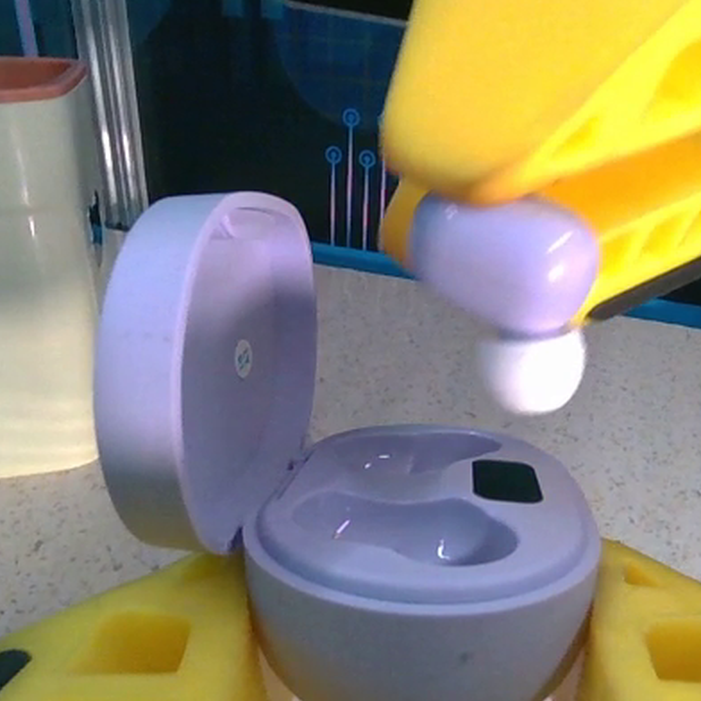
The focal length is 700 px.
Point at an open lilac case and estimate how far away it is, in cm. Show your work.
Location: (413, 565)
Endpoints: (111, 277), (546, 692)
Span in pixels = √((546 − 111)² + (692 − 277)²) = 601 px
Actual span ≈ 5.6 cm
Depth = focal length × actual span / span in pixels = 700 × 5.6 / 601 = 6.5 cm
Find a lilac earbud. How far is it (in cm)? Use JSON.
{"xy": [506, 270], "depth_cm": 7.1}
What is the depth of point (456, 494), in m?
0.079
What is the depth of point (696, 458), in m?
0.424
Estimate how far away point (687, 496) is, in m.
0.390
